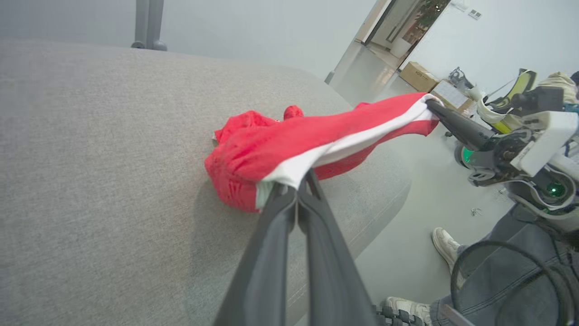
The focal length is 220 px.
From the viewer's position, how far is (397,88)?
291.0 cm

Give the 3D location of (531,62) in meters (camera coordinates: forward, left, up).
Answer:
(2.587, -3.052, 1.171)

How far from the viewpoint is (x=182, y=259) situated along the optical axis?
0.204m

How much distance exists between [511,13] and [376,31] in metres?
2.032

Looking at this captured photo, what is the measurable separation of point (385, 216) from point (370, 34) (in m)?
4.652

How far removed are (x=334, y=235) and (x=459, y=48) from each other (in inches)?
166.00

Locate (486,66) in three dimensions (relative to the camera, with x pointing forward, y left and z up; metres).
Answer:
(2.919, -2.726, 1.221)

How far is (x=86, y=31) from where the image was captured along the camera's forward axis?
1.786ft

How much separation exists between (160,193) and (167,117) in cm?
11.7

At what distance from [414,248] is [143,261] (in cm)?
103.6

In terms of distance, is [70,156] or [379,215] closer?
[70,156]

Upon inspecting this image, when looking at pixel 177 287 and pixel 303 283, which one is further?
pixel 303 283

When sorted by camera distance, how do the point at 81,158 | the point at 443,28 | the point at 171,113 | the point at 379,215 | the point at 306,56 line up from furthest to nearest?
the point at 443,28
the point at 306,56
the point at 379,215
the point at 171,113
the point at 81,158

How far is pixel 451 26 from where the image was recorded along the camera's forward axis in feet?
10.254

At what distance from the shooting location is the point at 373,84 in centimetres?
256.3

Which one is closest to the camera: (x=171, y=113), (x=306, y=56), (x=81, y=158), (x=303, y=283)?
(x=81, y=158)

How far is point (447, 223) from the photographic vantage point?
1176mm

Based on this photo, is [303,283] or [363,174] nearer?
[303,283]

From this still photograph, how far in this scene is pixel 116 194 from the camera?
0.678 ft

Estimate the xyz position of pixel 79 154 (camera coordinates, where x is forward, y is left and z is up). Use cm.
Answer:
(21.2, 20.9, 0.1)

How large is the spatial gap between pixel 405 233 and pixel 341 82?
157.0 centimetres

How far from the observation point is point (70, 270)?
159 millimetres

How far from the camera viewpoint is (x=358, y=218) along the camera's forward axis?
37.2cm
